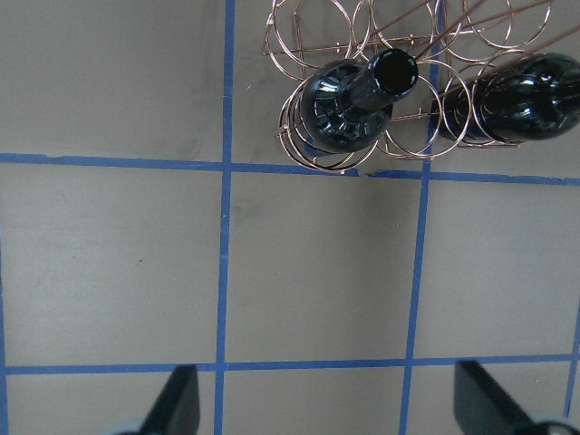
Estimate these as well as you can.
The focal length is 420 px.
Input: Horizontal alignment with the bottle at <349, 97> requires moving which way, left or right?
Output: right
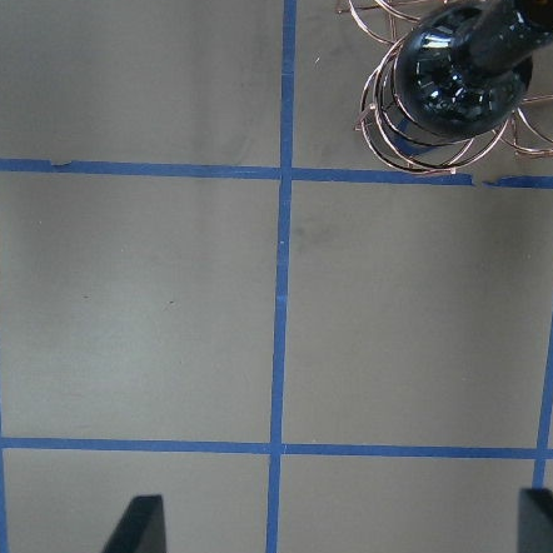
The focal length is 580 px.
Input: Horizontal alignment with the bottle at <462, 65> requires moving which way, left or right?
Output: right
